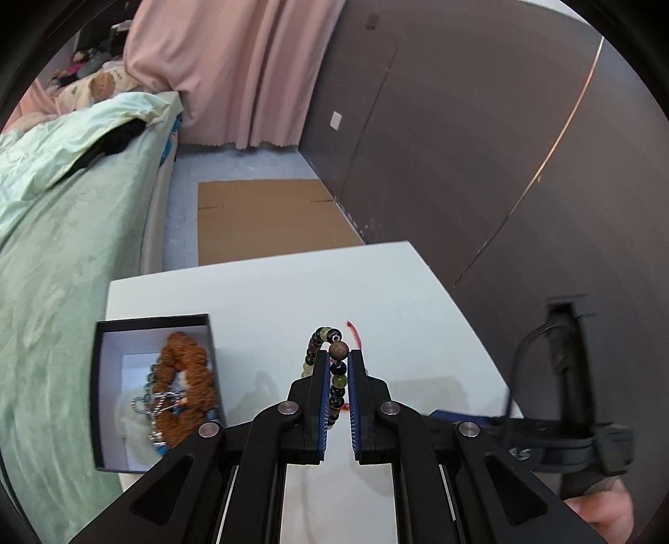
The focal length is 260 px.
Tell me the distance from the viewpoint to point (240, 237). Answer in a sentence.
In this image, the depth of point (240, 237) is roughly 36.9 inches.

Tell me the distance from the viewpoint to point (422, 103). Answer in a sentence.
In this image, the depth of point (422, 103) is roughly 26.6 inches.

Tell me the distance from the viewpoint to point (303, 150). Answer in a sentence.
In this image, the depth of point (303, 150) is roughly 59.9 inches.

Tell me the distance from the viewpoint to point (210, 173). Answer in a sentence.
In this image, the depth of point (210, 173) is roughly 46.1 inches.

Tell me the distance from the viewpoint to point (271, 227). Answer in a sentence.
In this image, the depth of point (271, 227) is roughly 40.1 inches.

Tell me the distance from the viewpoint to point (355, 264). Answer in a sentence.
In this image, the depth of point (355, 264) is roughly 13.6 inches.

